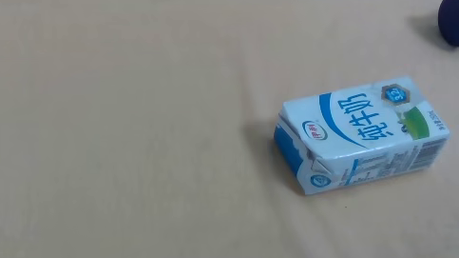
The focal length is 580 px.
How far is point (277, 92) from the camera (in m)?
0.505
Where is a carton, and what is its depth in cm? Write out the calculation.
Location: (360, 135)
Endpoints: (351, 89), (372, 180)
Size in pixels = √((372 − 351)² + (180 − 89)²) = 93 px
Actual size ≈ 7.1 cm
Depth = focal length × actual size ÷ size in pixels = 580 × 7.1 ÷ 93 = 44.3 cm
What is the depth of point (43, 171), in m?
0.451
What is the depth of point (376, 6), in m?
0.574
